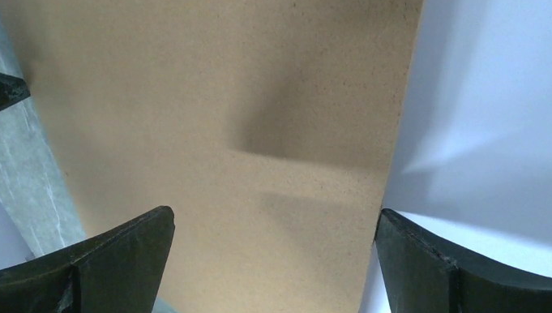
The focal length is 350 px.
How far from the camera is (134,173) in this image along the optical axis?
253 millimetres

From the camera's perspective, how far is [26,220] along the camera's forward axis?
19.31 inches

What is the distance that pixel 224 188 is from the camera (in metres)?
0.201

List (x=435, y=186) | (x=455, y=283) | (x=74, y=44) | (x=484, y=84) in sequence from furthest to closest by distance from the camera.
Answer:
(x=74, y=44) → (x=435, y=186) → (x=484, y=84) → (x=455, y=283)

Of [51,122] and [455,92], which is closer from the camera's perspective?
[455,92]

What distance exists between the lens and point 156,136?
0.716ft

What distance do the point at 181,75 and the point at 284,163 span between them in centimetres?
7.0

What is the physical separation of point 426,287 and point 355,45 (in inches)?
3.25

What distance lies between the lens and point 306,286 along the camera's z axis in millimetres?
197

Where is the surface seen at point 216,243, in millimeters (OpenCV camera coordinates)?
(-39, 58, 232)

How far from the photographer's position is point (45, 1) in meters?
0.226

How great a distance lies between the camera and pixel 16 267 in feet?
0.278

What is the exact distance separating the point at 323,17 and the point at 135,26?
0.109 metres

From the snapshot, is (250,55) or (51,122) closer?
(250,55)

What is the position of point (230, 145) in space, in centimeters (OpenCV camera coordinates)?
(-2.3, -0.6, 18.3)

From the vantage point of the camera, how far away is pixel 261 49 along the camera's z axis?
0.486ft

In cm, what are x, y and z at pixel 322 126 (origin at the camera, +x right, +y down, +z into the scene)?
(1.9, -1.3, 14.6)

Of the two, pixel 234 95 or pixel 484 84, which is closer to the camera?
pixel 484 84

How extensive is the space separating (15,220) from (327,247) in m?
0.533

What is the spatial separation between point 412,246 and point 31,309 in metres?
0.094

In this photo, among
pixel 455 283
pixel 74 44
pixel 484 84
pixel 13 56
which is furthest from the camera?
pixel 13 56

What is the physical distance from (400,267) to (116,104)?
0.197 metres

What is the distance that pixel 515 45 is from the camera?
112 millimetres
